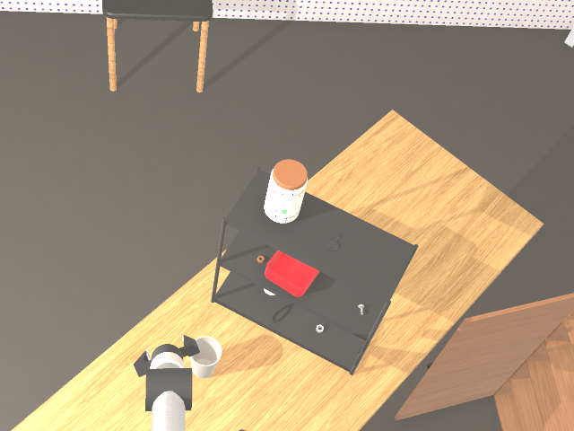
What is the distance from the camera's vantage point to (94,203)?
3.35 m

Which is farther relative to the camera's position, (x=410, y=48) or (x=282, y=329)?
(x=410, y=48)

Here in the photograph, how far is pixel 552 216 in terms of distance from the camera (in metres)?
3.64

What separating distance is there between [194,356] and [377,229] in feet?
1.97

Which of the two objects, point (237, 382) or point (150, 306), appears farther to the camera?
point (150, 306)

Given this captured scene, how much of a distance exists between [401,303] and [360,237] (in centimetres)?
48.1

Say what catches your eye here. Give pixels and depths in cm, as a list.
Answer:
- jar (285,190): 191.1 cm

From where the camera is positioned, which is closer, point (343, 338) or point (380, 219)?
point (343, 338)

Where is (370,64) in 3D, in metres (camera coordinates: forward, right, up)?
(3.996, 0.401, 0.723)

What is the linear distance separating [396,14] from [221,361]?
2430 mm

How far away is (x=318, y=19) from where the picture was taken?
409.6 centimetres

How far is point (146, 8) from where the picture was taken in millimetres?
3342

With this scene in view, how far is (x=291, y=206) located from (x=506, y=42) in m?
2.65

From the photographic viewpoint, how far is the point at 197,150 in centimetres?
356.7

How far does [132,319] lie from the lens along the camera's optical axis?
3.10 meters

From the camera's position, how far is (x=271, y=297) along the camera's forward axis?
2370 mm

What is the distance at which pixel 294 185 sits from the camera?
74.88 inches

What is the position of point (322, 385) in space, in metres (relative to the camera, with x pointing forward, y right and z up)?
(2.265, 0.096, -0.461)
